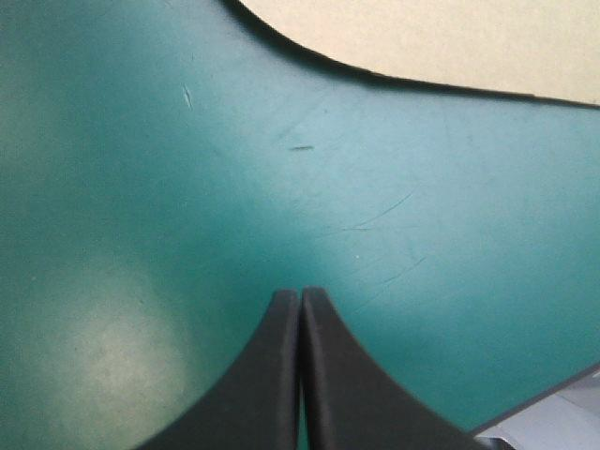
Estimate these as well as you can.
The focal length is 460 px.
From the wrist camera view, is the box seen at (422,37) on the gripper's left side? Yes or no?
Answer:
no
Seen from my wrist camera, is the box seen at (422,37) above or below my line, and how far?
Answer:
up: 2.7 in
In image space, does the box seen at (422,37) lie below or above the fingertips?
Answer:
above
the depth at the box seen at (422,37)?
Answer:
7.6 in
